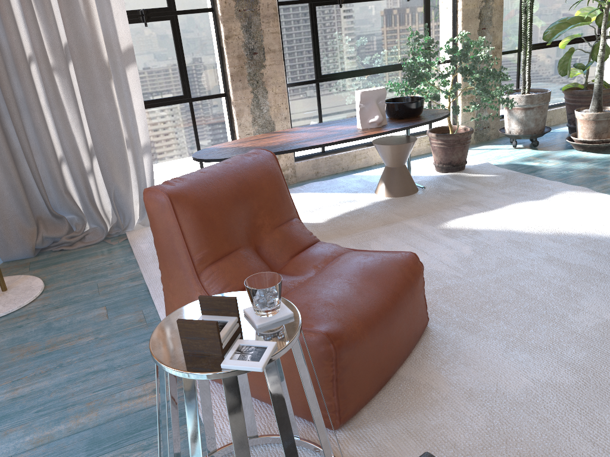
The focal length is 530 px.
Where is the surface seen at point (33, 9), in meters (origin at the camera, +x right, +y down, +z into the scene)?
(-1.67, -1.34, 3.24)

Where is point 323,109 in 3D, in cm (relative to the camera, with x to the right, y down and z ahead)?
(16, -103, 456)

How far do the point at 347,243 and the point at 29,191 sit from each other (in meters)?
2.18

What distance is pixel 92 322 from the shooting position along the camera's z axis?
260cm

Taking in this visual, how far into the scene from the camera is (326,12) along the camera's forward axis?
4.32m

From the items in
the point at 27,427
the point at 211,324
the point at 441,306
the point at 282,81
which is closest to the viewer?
the point at 211,324

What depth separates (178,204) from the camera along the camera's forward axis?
1918mm

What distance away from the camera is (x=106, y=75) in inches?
136

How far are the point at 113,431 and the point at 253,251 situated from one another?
2.70 ft

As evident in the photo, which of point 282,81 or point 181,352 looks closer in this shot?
point 181,352

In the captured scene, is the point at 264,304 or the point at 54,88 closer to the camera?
the point at 264,304

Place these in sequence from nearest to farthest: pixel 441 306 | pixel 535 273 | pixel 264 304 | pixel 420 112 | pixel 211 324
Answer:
pixel 211 324
pixel 264 304
pixel 441 306
pixel 535 273
pixel 420 112

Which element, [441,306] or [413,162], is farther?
[413,162]

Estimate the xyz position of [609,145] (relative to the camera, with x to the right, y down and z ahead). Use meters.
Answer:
(2.56, -0.70, 4.44)

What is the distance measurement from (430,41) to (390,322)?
2699 millimetres

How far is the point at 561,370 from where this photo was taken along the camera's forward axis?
1890 mm

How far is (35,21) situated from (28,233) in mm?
1341

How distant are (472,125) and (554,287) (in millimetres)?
3040

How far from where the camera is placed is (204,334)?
113cm

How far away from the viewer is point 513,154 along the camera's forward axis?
4715mm

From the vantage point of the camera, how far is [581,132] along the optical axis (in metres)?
4.55

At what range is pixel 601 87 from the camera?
4.42 meters

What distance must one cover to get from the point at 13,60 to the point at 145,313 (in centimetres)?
191
